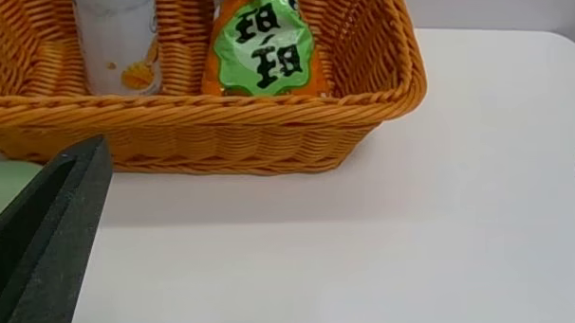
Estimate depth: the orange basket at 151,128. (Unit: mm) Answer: Approximately 347 mm.
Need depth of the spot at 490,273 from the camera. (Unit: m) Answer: Somewhere near 0.370 m.
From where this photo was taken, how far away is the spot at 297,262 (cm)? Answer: Maybe 36.6 cm.
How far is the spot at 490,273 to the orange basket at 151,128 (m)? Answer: Just about 0.218 m.
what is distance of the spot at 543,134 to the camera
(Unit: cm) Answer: I'd estimate 45.9 cm.
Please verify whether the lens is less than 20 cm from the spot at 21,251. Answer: yes
